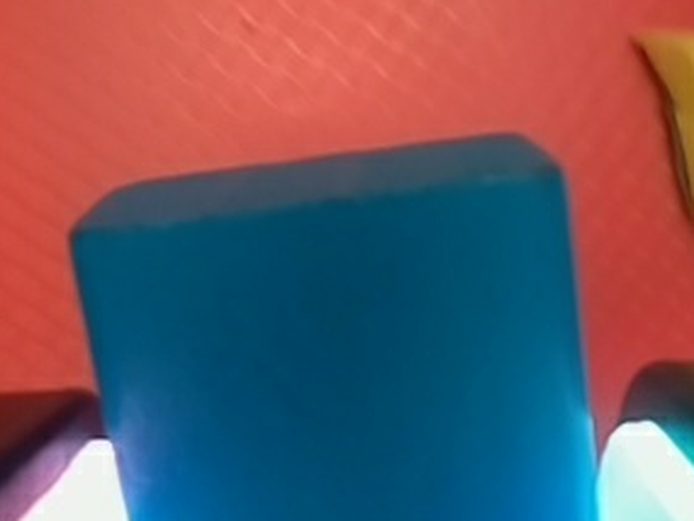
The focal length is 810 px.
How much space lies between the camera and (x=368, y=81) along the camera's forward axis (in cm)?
23.1

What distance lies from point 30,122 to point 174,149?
4.2 centimetres

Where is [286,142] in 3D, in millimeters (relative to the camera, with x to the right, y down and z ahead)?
(-18, -34, 232)

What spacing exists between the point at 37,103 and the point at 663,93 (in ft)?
0.604

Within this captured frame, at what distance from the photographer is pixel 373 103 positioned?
233mm

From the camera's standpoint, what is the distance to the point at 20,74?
0.738ft

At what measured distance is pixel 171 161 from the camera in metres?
0.233

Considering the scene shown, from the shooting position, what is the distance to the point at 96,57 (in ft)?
0.739

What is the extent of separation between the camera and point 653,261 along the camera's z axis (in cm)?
24.5

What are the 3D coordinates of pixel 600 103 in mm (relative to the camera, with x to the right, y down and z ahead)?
(75, -46, 235)

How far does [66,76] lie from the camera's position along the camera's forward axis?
226mm

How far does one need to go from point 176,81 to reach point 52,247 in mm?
61

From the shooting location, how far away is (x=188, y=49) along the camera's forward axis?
0.226 meters

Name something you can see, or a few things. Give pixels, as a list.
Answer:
- blue block (339, 439)
